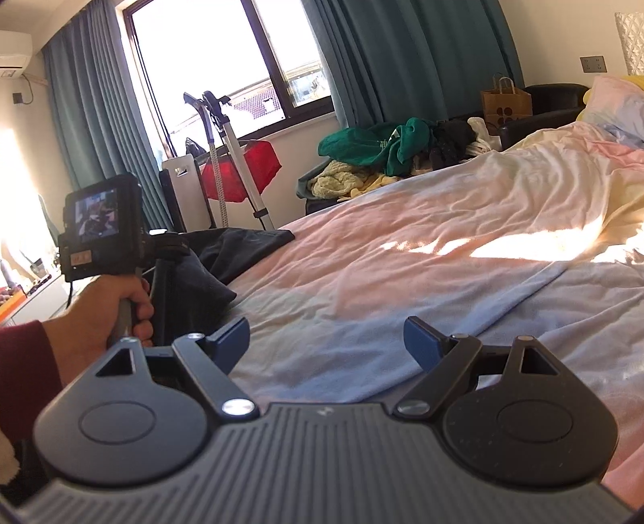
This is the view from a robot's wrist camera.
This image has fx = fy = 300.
The distance from the camera to the spot at [351, 10] is 129.3 cm.
The distance from the camera to the bed at [403, 258] is 42.1 cm.
The distance from the camera to the spot at [417, 238] is 45.3 cm.
The distance from the camera to the spot at [500, 328] is 24.1 cm.
